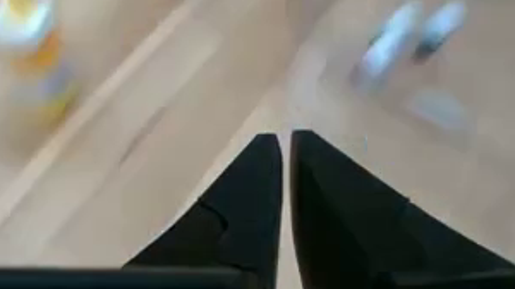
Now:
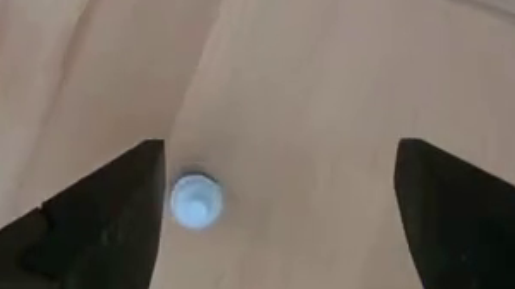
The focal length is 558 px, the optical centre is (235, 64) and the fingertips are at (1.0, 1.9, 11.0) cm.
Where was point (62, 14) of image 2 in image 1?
[135, 122]
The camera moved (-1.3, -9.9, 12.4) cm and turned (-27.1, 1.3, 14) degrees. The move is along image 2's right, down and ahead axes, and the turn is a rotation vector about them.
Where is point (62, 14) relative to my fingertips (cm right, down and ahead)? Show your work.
In image 1: (135, 122)
Lens distortion: small
Without the rotation = (135, 122) rotated by (27.1, -1.3, -14) degrees = (100, -123)
Disparity in y = -123 − 14 = -137 px
Pixels from centre = -123 − 64 = -187 px
Depth = (focal length × move down − pixels from centre × move ahead) ÷ disparity = (558 × (-9.9) − (-187) × 12.4) ÷ (-137) = (-5524.2 − (-2318.8)) ÷ (-137) = -3205.4 ÷ (-137) = 23.4 cm
Right of the camera = (x − centre x) × depth ÷ focal length = (62 − 235) × 23.4 ÷ 558 = -7.3 cm
Down from the camera = (y − centre y) × depth ÷ focal length = (14 − 64) × 23.4 ÷ 558 = -2.1 cm
Offset = (right, down, depth) − fingertips = (-7.3, -2.1, 23.4) − (1.0, 1.9, 11.0) = (-8.3, -4.0, 12.4) cm
Between the fingers? no
